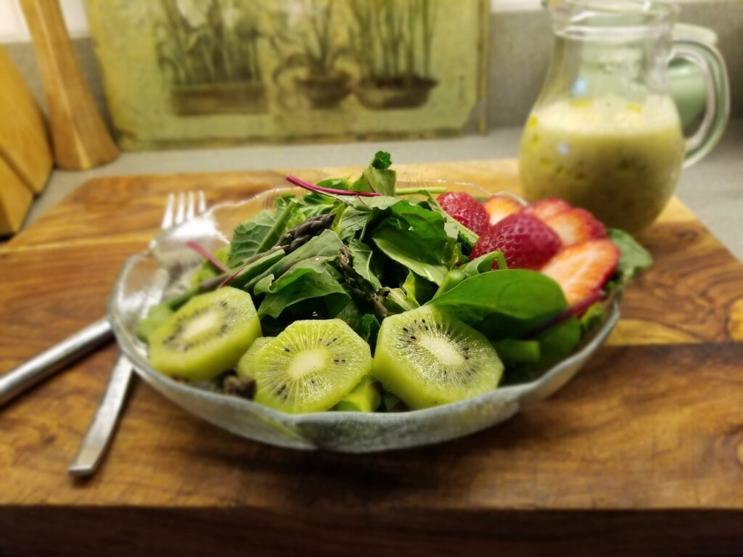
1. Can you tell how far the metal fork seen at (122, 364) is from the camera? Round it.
It's 0.39 m away.
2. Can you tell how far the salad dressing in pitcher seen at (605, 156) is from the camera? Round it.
It's 0.44 m away.
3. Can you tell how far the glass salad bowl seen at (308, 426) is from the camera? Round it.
It's 0.31 m away.
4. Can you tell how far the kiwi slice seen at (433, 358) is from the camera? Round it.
It's 0.32 m away.
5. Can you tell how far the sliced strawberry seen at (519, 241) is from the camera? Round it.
It's 0.38 m away.
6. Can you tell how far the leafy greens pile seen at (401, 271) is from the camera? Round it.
It's 0.35 m away.
